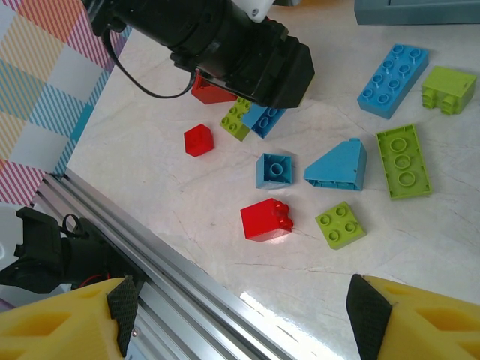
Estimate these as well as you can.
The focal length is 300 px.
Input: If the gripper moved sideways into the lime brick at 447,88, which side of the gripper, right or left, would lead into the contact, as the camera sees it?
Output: right
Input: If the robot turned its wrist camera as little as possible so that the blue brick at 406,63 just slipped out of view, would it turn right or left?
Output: left
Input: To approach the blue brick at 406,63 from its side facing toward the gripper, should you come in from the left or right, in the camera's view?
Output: left
